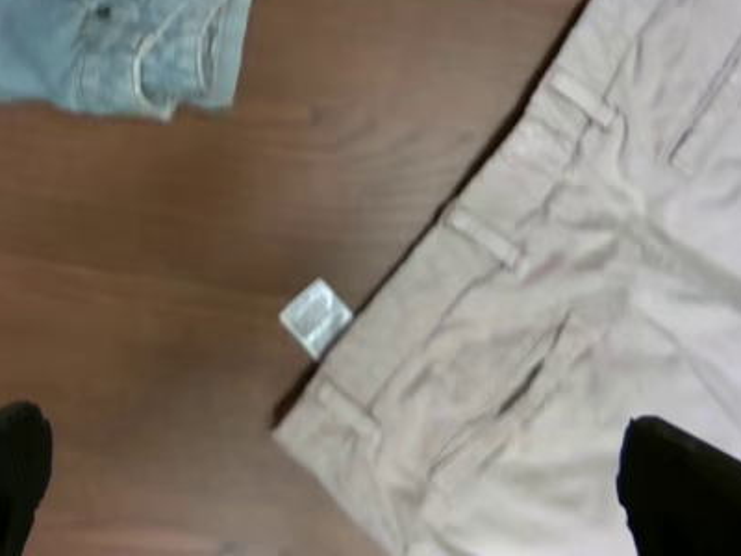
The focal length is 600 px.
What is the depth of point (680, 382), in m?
0.380
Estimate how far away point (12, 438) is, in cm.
8.5
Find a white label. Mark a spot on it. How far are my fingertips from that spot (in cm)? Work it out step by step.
Where the fingertips would meet: pixel (333, 437), depth ≈ 9.5 cm
White label: pixel (319, 315), depth ≈ 38.4 cm
Forward = object depth - fingertip depth = 38.4 - 9.5 = 28.9 cm
Right of the fingertips ≈ -1.2 cm
Down from the fingertips ≈ 2.5 cm
Total distance = √(forward² + right² + down²) = √(28.9² + (-1.2)² + 2.5²) = 29.0 cm
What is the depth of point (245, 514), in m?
0.387
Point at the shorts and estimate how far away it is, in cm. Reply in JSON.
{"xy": [667, 267], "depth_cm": 38.6}
